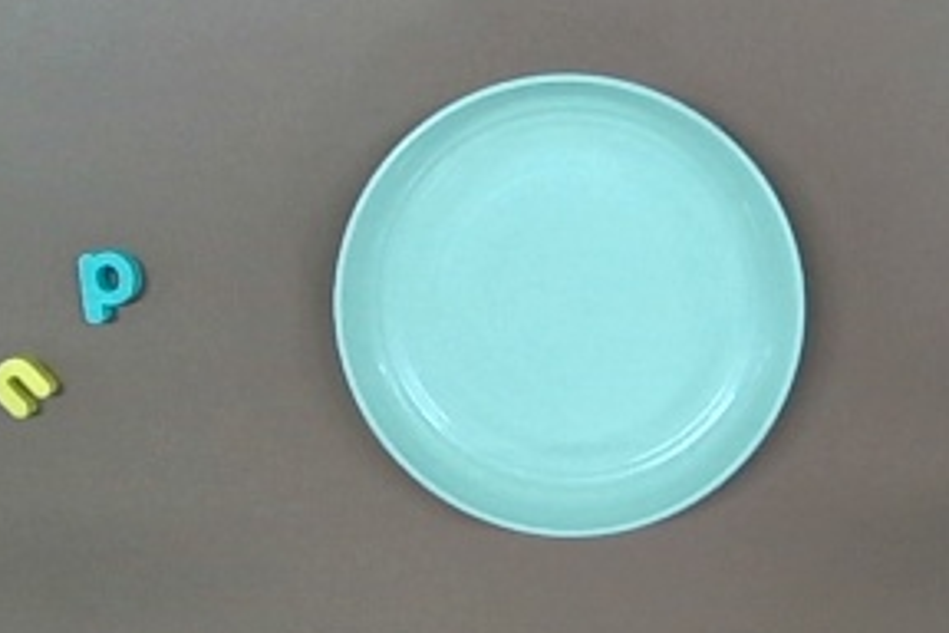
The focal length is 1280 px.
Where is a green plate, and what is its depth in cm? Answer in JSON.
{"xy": [571, 308], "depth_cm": 55.9}
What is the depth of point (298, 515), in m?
0.583
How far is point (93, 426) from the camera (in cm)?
57.9
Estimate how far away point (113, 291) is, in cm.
56.4
